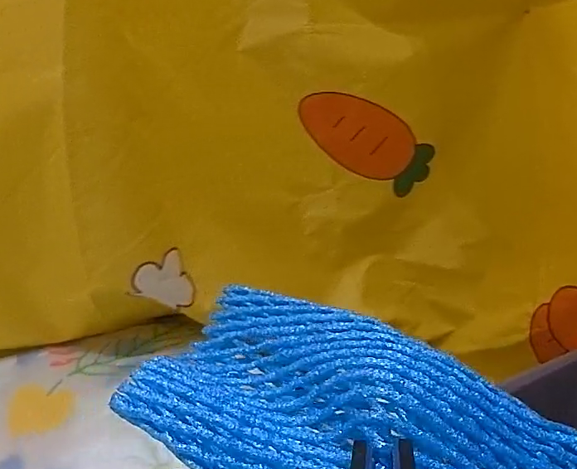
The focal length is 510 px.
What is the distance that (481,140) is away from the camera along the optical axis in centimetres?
54.6

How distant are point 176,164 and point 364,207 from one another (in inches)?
8.69

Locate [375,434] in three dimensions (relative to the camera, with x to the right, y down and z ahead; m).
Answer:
(0.021, 0.050, 0.119)

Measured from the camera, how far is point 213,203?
0.452m

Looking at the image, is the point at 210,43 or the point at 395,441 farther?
the point at 210,43

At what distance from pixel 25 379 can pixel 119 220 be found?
165 millimetres

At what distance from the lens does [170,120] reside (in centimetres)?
40.5

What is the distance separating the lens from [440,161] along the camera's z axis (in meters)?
0.554

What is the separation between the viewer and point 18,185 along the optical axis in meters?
0.336

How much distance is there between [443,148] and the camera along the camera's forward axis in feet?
1.798

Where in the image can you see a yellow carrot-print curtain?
(389, 55)

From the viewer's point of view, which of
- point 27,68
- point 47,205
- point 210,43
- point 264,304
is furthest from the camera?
point 210,43

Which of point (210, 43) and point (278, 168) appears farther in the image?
point (278, 168)

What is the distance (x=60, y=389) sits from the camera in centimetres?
37.8

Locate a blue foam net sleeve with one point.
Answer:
[389,411]

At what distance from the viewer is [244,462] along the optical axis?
4.62 inches

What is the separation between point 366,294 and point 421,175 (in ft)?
0.490

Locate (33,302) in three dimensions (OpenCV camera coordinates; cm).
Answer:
(-22.0, 4.7, 39.2)

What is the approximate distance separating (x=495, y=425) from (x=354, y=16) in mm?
443
